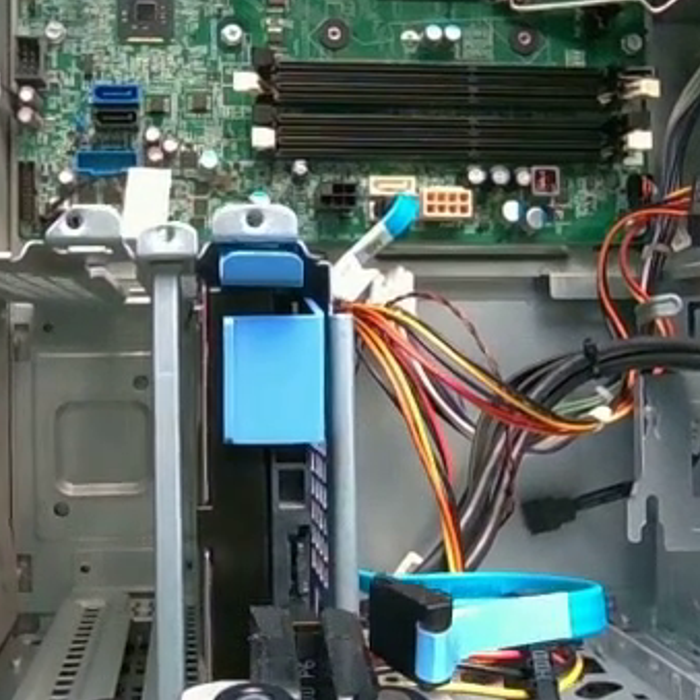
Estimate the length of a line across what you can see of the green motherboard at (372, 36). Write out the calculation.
True size: about 24.4 cm
Edges: (17, 36), (643, 36)
Size in the image = 643 - 17 = 626 px
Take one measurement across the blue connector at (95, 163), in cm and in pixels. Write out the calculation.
True size: about 2.3 cm
Edges: (73, 163), (135, 163)
Size in the image = 135 - 73 = 62 px
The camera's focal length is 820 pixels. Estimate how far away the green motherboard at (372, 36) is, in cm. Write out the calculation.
Distance from the camera = focal length * true size / size in the image = 820 * 24.4 / 626 = 32.0 cm
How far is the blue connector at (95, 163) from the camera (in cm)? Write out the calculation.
Distance from the camera = focal length * true size / size in the image = 820 * 2.3 / 62 = 30.4 cm
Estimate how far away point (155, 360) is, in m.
0.172
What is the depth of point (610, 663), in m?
0.285
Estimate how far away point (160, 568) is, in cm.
17.0
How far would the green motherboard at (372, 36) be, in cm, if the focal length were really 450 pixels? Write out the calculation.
Distance from the camera = focal length * true size / size in the image = 450 * 24.4 / 626 = 17.5 cm
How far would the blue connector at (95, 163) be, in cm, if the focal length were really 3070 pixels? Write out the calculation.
Distance from the camera = focal length * true size / size in the image = 3070 * 2.3 / 62 = 113.9 cm
